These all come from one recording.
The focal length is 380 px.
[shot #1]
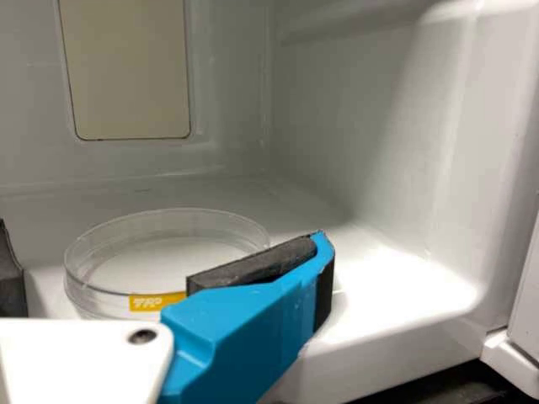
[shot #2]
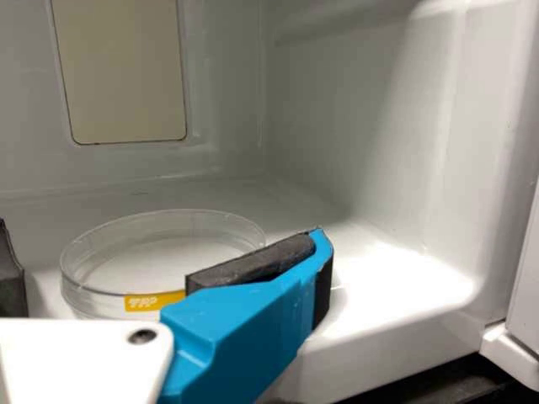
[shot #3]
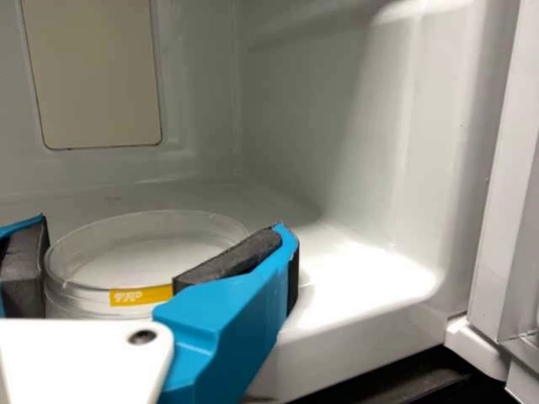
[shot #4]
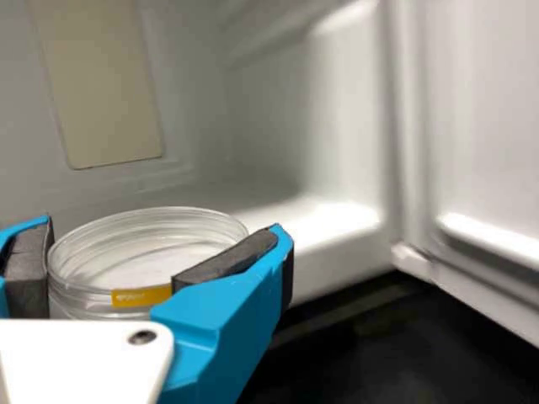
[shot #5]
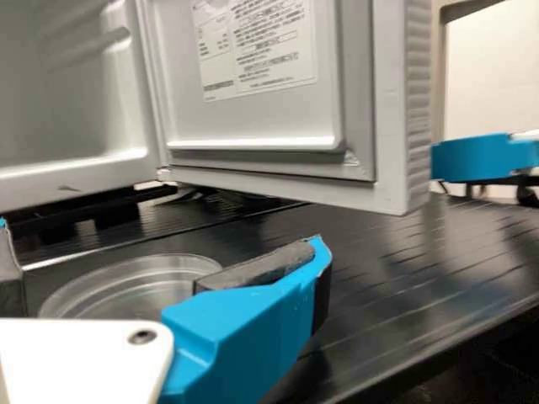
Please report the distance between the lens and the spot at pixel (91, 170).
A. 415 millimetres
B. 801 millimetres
A. 415 millimetres
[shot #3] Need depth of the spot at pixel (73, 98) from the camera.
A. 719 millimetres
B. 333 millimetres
B. 333 millimetres
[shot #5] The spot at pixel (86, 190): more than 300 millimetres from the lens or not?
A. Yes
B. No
A. Yes
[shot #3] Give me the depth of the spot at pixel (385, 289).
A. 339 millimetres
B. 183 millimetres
B. 183 millimetres
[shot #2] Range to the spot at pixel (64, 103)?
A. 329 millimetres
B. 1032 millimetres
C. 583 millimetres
A. 329 millimetres
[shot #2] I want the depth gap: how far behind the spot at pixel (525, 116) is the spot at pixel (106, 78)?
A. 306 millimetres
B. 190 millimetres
B. 190 millimetres
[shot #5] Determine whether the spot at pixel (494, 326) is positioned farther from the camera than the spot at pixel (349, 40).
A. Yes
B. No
B. No
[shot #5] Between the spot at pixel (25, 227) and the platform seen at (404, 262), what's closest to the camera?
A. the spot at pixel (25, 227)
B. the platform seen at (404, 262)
B. the platform seen at (404, 262)
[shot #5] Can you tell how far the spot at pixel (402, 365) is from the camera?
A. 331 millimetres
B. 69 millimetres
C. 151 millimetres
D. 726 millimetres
C. 151 millimetres
